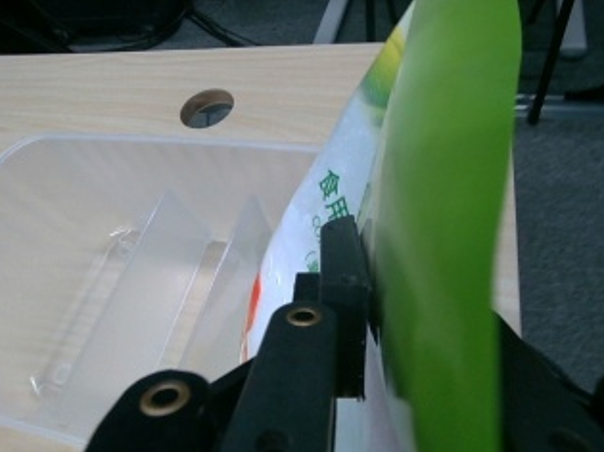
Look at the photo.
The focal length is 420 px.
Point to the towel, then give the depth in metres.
Not found.
